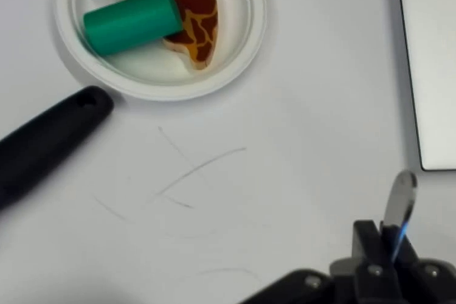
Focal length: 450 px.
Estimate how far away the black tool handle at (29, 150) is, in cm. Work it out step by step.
Real size ≈ 3.5 cm
Edge pixels: (15, 130), (47, 174)
Apparent size = √((47 − 15)² + (174 − 130)²) = 54 px
Depth = focal length × real size / apparent size = 450 × 3.5 / 54 = 29.2 cm
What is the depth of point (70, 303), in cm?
29.8
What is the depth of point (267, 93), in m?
0.35
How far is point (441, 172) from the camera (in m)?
0.37
